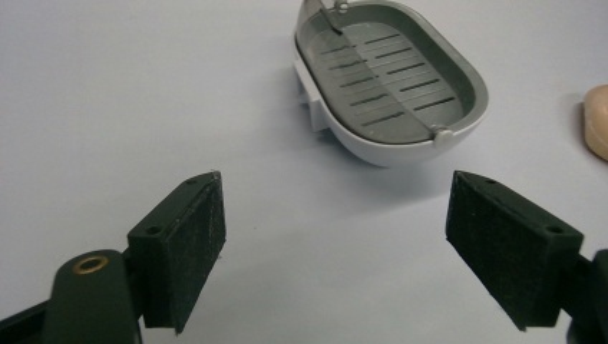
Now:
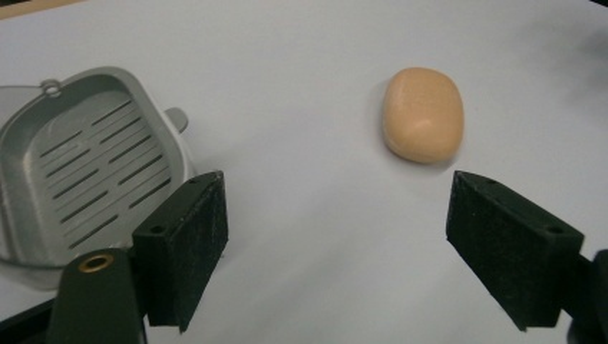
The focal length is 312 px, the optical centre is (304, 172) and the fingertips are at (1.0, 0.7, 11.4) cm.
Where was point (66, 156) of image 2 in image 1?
[345, 59]
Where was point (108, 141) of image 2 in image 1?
[383, 58]
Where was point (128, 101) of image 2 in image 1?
[397, 33]
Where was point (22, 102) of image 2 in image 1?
[319, 8]
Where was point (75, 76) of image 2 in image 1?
[361, 2]
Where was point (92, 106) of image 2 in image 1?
[363, 30]
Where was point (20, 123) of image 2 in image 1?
[311, 24]
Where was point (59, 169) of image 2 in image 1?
[341, 67]
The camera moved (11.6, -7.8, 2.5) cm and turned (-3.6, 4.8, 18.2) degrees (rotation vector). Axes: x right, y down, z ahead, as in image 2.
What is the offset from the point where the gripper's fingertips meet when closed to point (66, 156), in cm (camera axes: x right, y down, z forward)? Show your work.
Match in image 1: (345, 59)
Lens distortion: small
Without the rotation = (345, 59) rotated by (3.6, -4.8, -18.2) degrees = (279, 34)
Disparity in x = 279 - 66 = 213 px
Pixels from centre = 279 - 304 = -25 px
Depth = (focal length × move right - pixels from centre × move ahead) / disparity = (312 × 11.6 - (-25) × 2.5) / 213 = (3619.2 - (-62.5)) / 213 = 3681.7 / 213 = 17.3 cm
Right of the camera = (x - centre x) × depth / focal length = (66 - 304) × 17.3 / 312 = -13.2 cm
Down from the camera = (y - centre y) × depth / focal length = (156 - 172) × 17.3 / 312 = -0.9 cm
Offset = (right, down, depth) - fingertips = (-13.2, -0.9, 17.3) - (1.0, 0.7, 11.4) = (-14.2, -1.6, 5.9) cm
Would the fingertips close on that exact spot? no
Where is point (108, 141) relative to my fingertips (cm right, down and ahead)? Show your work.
Match in image 1: (383, 58)
Lens distortion: small
Without the rotation = (383, 58) rotated by (3.6, -4.8, -18.2) degrees = (315, 22)
Disparity in x = 315 - 108 = 207 px
Pixels from centre = 315 - 304 = 11 px
Depth = (focal length × move right - pixels from centre × move ahead) / disparity = (312 × 11.6 - 11 × 2.5) / 207 = (3619.2 - 27.5) / 207 = 3591.7 / 207 = 17.4 cm
Right of the camera = (x - centre x) × depth / focal length = (108 - 304) × 17.4 / 312 = -10.9 cm
Down from the camera = (y - centre y) × depth / focal length = (141 - 172) × 17.4 / 312 = -1.7 cm
Offset = (right, down, depth) - fingertips = (-10.9, -1.7, 17.4) - (1.0, 0.7, 11.4) = (-11.9, -2.4, 6.0) cm
Would the fingertips close on that exact spot? no
